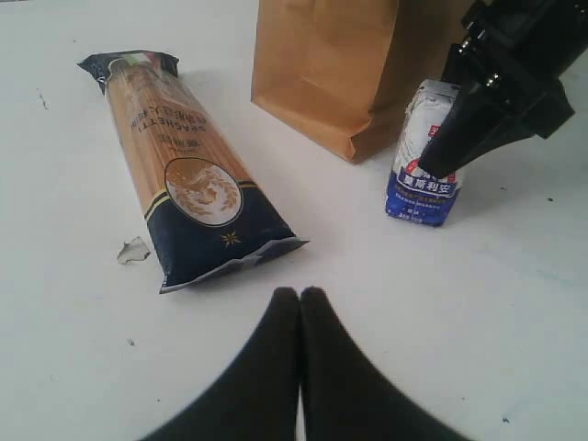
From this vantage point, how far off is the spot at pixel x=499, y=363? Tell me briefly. 0.280 m from the camera.
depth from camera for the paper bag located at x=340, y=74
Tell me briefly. Somewhere near 0.378 m.
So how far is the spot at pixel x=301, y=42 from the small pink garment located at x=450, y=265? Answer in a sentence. I don't see a small pink garment.
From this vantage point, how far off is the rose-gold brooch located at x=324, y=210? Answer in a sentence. I'd need a view that shows the rose-gold brooch, and this one doesn't.
